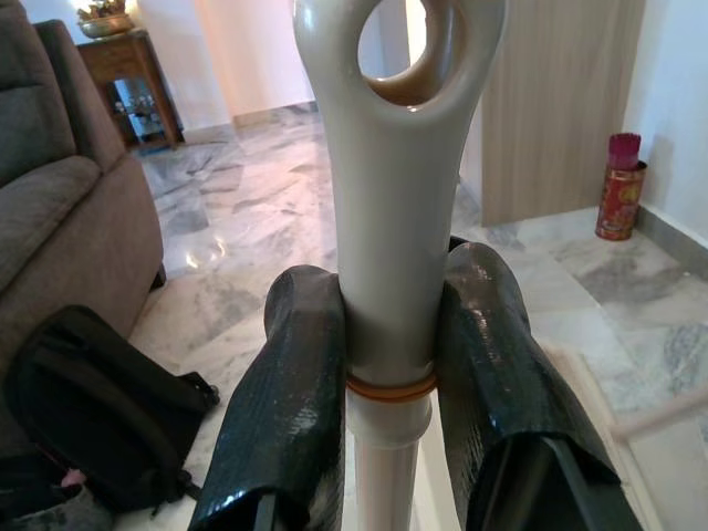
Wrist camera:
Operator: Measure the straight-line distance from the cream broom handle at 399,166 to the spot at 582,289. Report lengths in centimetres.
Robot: It comes to 130.0 centimetres.
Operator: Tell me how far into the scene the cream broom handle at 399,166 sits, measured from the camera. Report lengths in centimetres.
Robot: Approximately 6.6 centimetres.
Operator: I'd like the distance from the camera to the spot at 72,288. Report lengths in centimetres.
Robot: Roughly 96.3 centimetres from the viewpoint.
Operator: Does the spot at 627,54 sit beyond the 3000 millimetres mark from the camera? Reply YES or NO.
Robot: NO.
